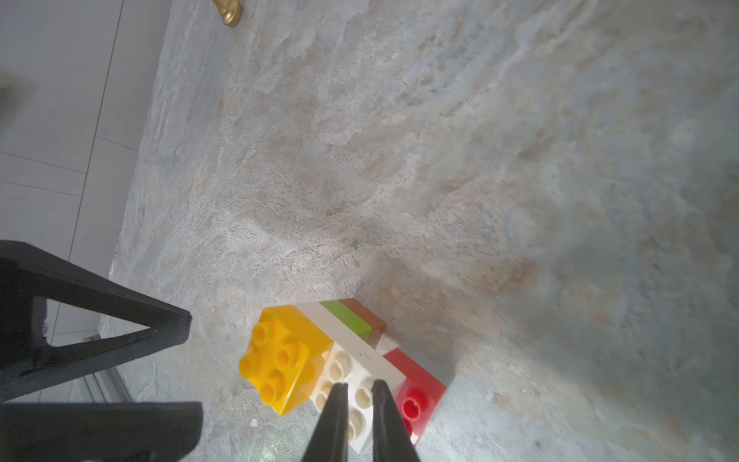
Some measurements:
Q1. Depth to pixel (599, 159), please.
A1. 0.123 m

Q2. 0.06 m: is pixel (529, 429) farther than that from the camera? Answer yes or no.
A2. Yes

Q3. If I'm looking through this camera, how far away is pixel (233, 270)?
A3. 0.269 m

